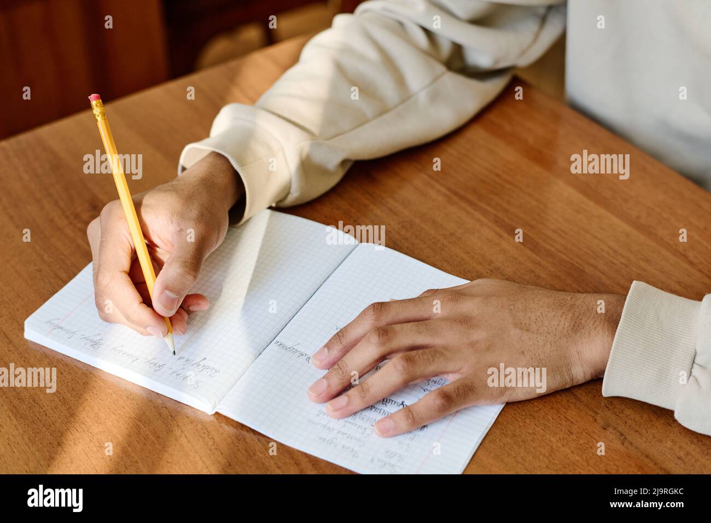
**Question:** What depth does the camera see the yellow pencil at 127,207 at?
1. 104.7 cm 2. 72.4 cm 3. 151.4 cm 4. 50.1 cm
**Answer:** 2.

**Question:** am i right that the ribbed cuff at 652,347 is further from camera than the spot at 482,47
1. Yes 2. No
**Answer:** 2.

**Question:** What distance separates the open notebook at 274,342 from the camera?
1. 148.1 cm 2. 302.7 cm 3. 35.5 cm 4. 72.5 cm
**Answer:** 4.

